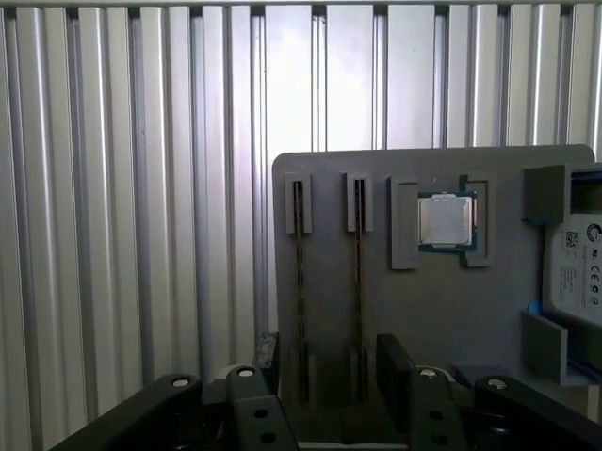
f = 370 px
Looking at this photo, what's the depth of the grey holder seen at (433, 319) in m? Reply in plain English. As far as I can tell, the grey holder seen at (433, 319) is 0.240 m from the camera.
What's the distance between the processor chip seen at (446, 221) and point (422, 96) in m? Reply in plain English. distance from the processor chip seen at (446, 221) to point (422, 96) is roughly 0.082 m
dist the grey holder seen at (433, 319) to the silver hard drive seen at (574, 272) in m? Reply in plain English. Taking depth into account, the grey holder seen at (433, 319) and the silver hard drive seen at (574, 272) are 0.083 m apart.
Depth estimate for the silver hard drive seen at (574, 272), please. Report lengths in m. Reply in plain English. In this image, the depth of the silver hard drive seen at (574, 272) is roughly 0.206 m.
